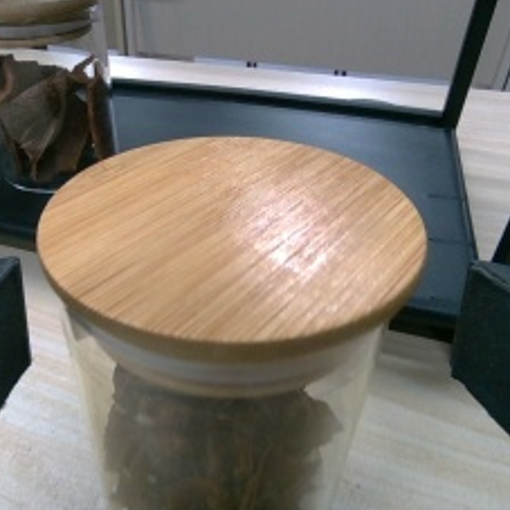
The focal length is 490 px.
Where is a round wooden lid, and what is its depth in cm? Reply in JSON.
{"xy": [230, 248], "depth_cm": 7.8}
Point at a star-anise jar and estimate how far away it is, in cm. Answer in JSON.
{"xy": [30, 21], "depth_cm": 20.0}
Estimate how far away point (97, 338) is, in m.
0.071
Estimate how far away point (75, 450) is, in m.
0.142
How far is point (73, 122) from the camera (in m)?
0.233
